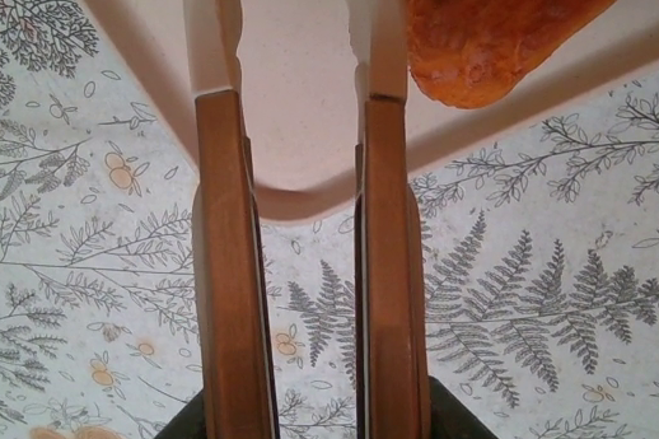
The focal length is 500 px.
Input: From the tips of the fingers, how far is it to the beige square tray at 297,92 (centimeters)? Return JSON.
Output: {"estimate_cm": 11.5}
